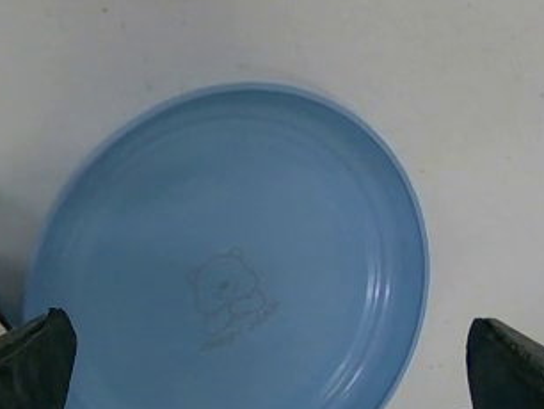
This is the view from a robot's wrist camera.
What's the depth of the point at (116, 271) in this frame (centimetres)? Approx. 30.5 centimetres.
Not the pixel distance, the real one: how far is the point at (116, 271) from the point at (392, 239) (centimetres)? Approx. 14.0 centimetres.
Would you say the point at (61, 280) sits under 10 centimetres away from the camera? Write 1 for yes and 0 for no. 0
